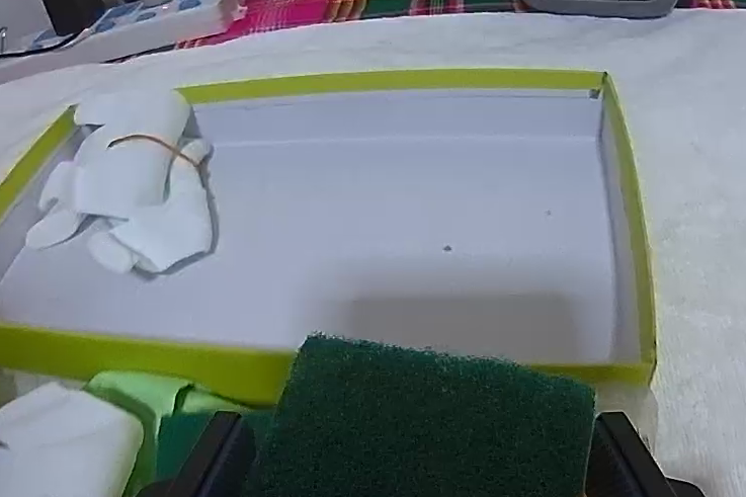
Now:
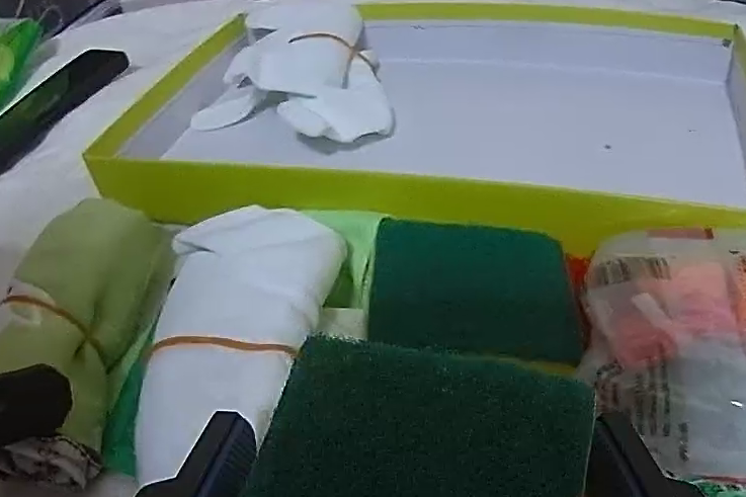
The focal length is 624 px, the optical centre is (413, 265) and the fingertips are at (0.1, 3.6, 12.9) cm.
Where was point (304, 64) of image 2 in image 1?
[117, 179]
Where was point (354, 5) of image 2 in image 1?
[180, 88]
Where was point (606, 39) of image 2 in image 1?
[454, 104]
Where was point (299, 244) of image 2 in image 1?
[87, 439]
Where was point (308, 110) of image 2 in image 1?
[116, 241]
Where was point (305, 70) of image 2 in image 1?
[118, 187]
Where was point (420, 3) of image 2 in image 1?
[250, 80]
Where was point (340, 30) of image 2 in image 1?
[159, 127]
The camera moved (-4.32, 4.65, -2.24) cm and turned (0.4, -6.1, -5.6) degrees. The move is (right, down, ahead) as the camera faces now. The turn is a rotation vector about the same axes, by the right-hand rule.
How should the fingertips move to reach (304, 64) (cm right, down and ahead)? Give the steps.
Match in image 1: (117, 179)
Lens distortion: too large to triangulate
Depth by eye ≈ 27.2 cm
Right of the camera ≈ -5.0 cm
Down from the camera ≈ -9.2 cm
Offset = (right, down, depth) - fingertips = (-5.0, -9.2, 27.2) - (0.1, 3.6, 12.9) = (-5.1, -12.8, 14.3) cm
If I closed now, would that point be between the fingertips? no
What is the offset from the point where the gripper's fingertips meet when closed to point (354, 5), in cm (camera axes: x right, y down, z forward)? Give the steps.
Match in image 1: (180, 88)
Lens distortion: too large to triangulate
Depth by eye ≈ 31.6 cm
Right of the camera ≈ -3.2 cm
Down from the camera ≈ -14.1 cm
Offset = (right, down, depth) - fingertips = (-3.2, -14.1, 31.6) - (0.1, 3.6, 12.9) = (-3.3, -17.7, 18.7) cm
If I closed now, would that point be between the fingertips? no
